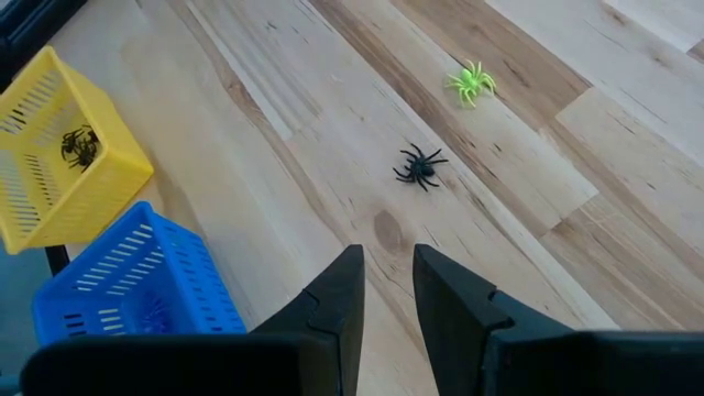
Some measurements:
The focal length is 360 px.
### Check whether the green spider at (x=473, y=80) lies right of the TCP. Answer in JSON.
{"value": true}

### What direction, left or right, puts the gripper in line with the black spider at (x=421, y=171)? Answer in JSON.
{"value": "right"}

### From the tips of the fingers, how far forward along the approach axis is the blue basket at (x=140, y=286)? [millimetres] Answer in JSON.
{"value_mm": 145}

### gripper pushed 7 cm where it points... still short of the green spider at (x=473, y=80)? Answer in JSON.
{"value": true}

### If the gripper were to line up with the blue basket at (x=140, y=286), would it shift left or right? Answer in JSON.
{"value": "left"}

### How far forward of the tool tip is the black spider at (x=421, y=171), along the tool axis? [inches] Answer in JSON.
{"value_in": 5}

